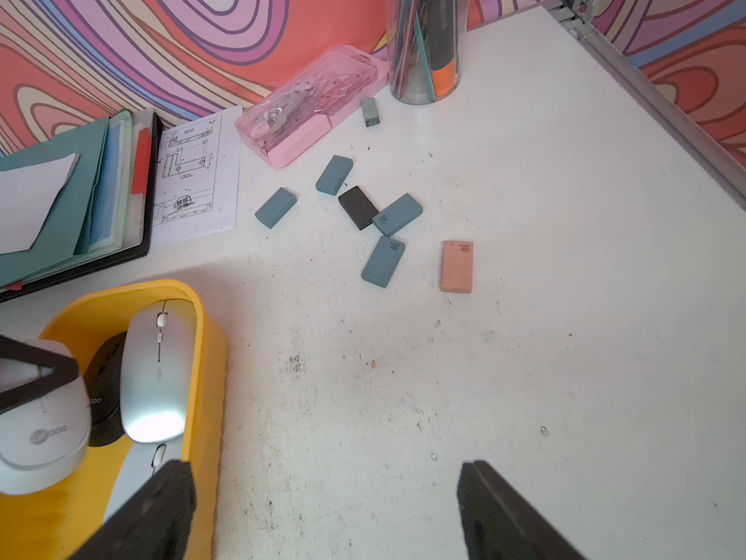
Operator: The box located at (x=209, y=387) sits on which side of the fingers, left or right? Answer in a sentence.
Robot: To center on the box, the arm must translate left.
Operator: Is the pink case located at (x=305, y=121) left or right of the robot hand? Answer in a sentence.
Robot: The pink case is positioned to the gripper's left.
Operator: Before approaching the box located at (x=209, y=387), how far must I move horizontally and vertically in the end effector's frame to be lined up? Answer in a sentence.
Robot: Aligning the claw with the box located at (x=209, y=387) in the gripper's frame takes 10.0 cm left and 9.1 cm down.
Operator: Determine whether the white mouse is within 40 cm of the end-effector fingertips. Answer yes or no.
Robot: yes
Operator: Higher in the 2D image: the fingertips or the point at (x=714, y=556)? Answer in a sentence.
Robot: The fingertips are higher in the 2D image.
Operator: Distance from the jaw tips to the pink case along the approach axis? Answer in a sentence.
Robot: Looking down the gripper's axis, the fingertips are behind the pink case by 40.2 cm.
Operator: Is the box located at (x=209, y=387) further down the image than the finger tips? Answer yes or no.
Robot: No.
